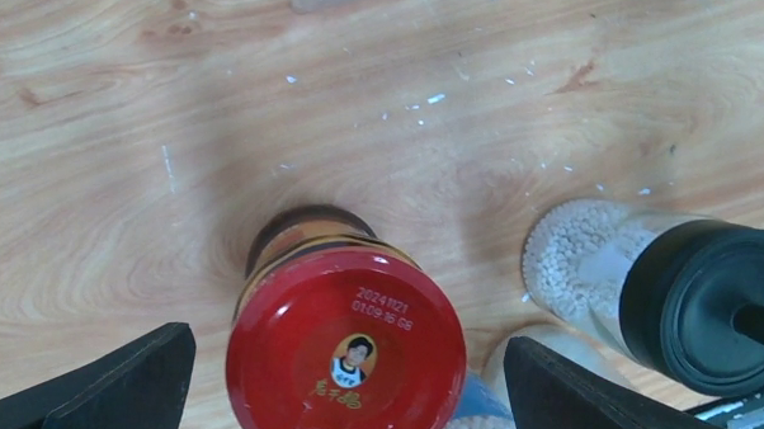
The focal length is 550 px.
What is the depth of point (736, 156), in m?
0.293
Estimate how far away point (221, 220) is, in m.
0.265
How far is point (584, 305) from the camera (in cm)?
23.7
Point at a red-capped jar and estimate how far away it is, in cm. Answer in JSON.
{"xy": [348, 345], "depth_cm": 14.3}
